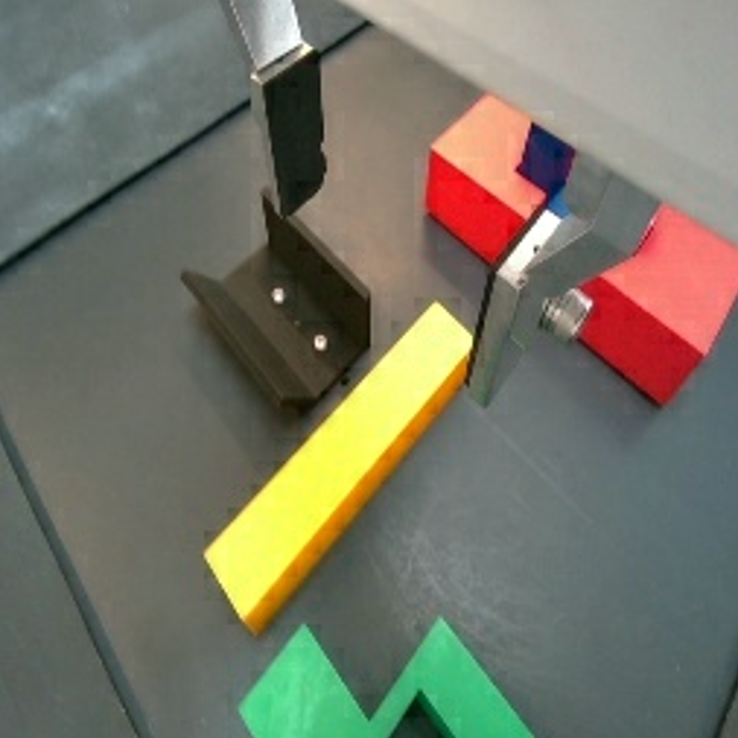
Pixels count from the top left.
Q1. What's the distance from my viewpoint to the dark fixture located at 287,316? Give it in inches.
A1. Approximately 14.3 in

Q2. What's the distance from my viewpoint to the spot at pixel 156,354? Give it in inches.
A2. Approximately 14.0 in

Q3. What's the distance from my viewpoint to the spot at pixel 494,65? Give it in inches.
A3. Approximately 2.6 in

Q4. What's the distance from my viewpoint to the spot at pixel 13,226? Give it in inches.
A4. Approximately 15.4 in

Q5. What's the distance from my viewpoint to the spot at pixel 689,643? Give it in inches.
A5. Approximately 10.8 in

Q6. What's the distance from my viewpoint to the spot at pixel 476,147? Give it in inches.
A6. Approximately 15.1 in

